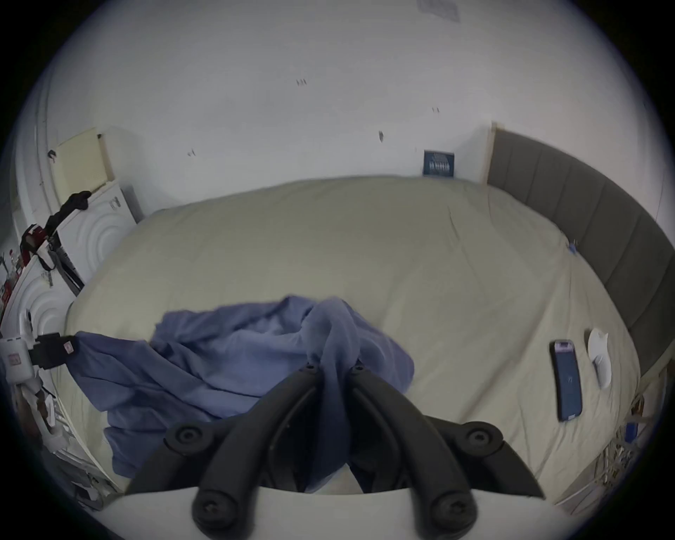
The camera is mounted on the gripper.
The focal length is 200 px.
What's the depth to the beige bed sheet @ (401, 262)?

375 mm

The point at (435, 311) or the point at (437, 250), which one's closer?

the point at (435, 311)

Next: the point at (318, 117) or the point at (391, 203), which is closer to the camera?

the point at (391, 203)

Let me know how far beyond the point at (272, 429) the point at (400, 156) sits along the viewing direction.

792 mm

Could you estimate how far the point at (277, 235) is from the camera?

485 mm

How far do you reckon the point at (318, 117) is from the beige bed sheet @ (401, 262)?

779 mm

